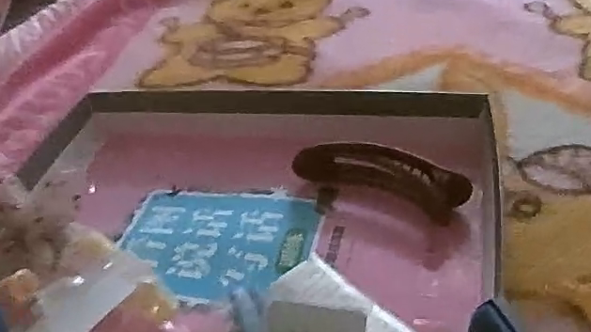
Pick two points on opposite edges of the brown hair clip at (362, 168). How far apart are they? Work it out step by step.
True size ≈ 10.6 cm
Opposite edges: (300, 149), (468, 202)
Apparent size = sqrt((468 - 300)^2 + (202 - 149)^2) = 176 px
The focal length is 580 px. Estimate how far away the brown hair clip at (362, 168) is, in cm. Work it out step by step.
Distance = focal length * true size / apparent size = 580 * 10.6 / 176 = 34.9 cm
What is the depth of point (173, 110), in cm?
42.8
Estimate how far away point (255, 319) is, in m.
0.249
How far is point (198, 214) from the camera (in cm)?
35.9
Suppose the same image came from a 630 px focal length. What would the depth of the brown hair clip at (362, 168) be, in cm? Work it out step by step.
Distance = focal length * true size / apparent size = 630 * 10.6 / 176 = 37.9 cm
